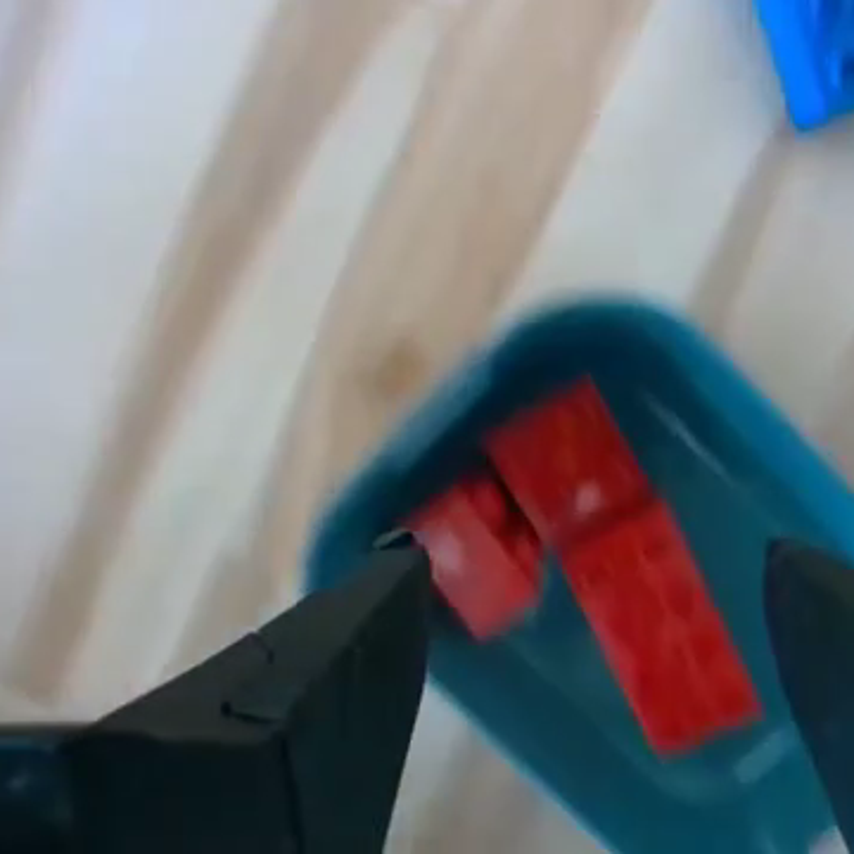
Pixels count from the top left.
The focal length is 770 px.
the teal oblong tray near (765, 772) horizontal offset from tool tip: right by 2.1in
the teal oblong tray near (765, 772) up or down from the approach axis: down
